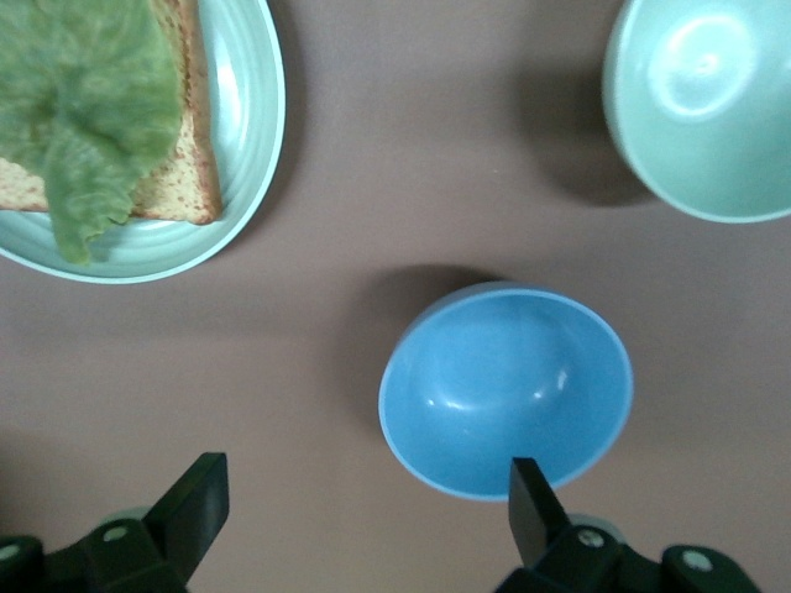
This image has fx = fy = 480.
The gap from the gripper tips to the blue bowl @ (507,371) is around 16 cm.
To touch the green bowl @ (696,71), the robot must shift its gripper 16 cm to the right, 17 cm up and 9 cm forward.
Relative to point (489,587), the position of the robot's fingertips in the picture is higher.
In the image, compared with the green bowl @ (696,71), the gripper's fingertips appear lower.
